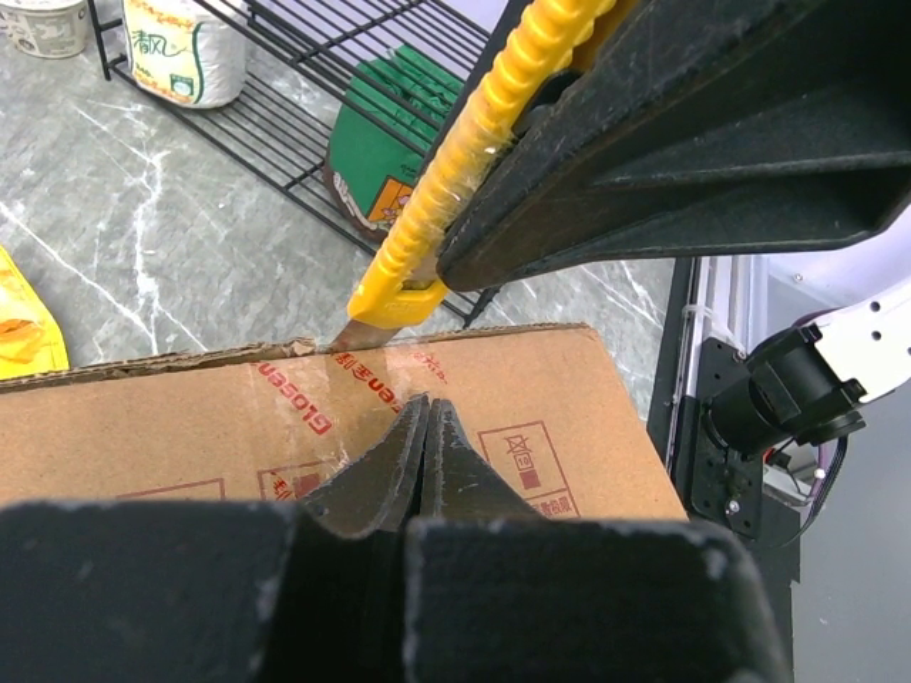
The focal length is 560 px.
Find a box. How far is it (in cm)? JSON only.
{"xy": [254, 423], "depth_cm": 13.6}
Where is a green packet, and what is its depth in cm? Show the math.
Location: (372, 171)
Opposite edges: (344, 212), (421, 53)
Span in pixels = sqrt((421 - 344)**2 + (212 - 53)**2) = 177 px
Real span ~ 14.8 cm
Distance = focal length * real span / span in pixels = 560 * 14.8 / 177 = 46.8 cm
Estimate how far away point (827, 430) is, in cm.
40.7
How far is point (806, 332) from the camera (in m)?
0.401
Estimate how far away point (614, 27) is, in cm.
7.6
